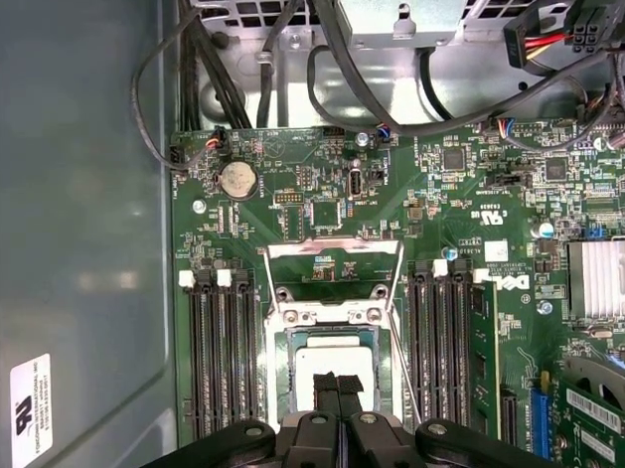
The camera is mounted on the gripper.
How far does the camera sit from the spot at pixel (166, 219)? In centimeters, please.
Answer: 22.1 centimeters
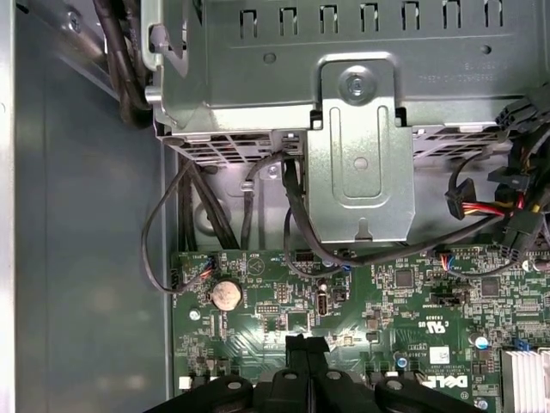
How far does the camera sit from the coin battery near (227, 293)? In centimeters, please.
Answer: 23.2 centimeters
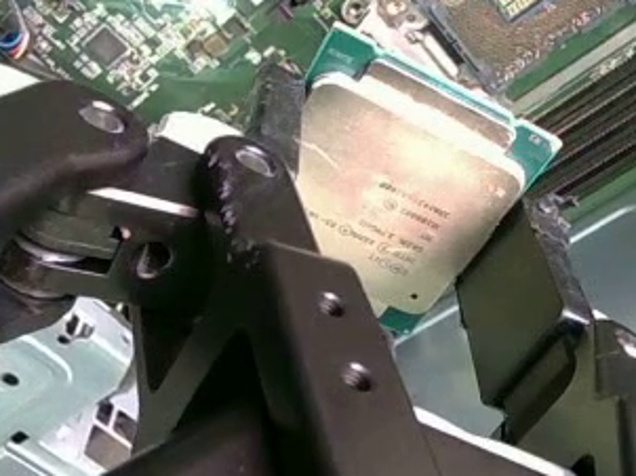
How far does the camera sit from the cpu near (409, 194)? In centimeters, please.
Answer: 14.8 centimeters
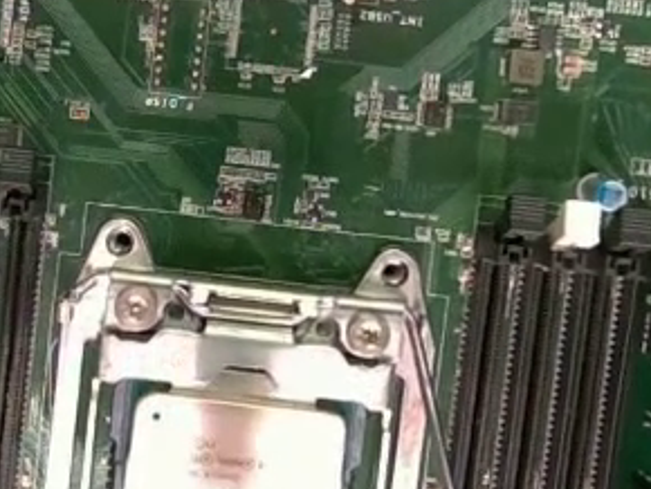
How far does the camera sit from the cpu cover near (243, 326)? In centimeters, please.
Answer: 17.6 centimeters
